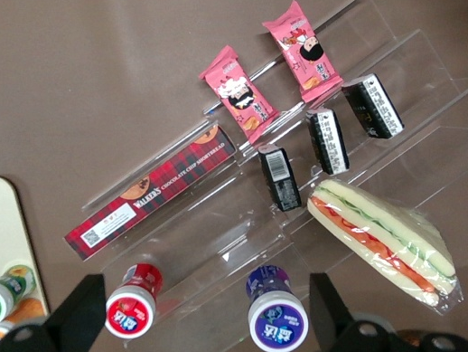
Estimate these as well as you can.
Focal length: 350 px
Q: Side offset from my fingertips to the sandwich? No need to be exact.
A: 16 cm to the right.
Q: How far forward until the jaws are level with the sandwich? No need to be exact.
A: 17 cm.
